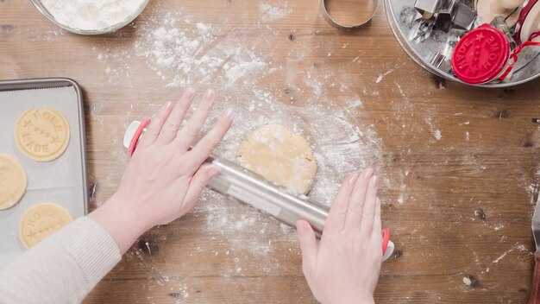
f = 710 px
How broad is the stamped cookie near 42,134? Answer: Roughly 74 millimeters.
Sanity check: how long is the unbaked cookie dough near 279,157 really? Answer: Approximately 109 millimeters.
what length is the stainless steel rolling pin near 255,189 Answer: Looks like 384 millimeters.
